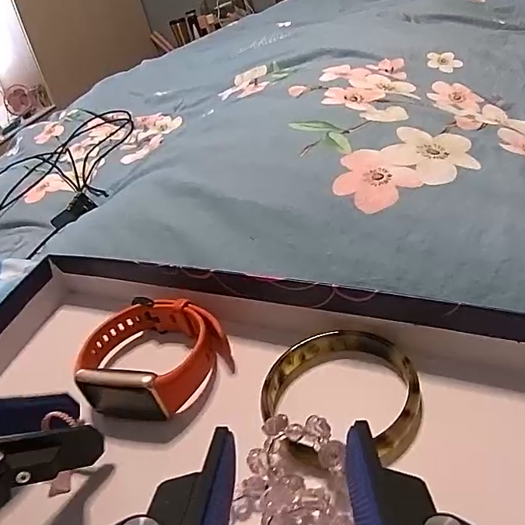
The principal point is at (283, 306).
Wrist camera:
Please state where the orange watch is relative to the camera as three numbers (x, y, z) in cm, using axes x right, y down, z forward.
(-7.2, 2.9, 18.8)
